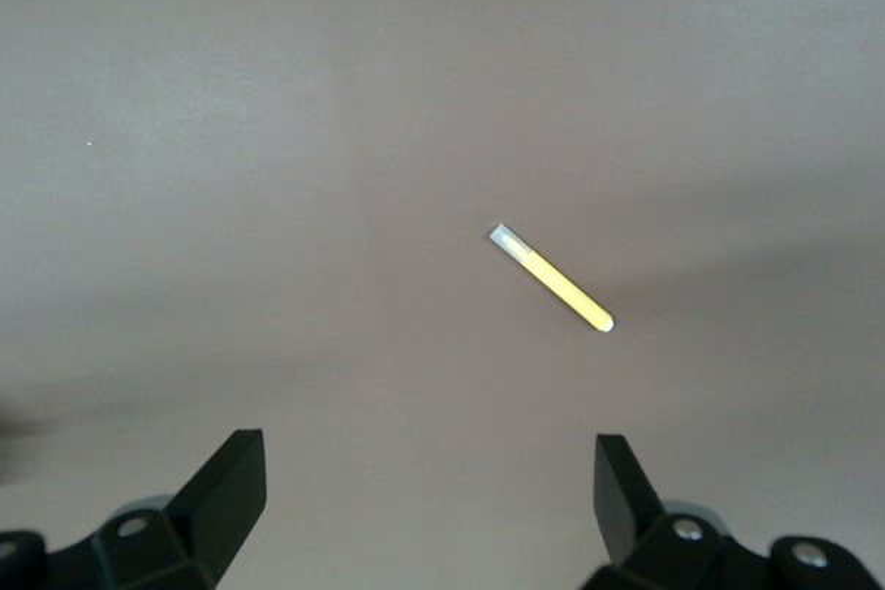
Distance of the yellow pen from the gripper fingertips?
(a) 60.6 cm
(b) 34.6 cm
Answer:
b
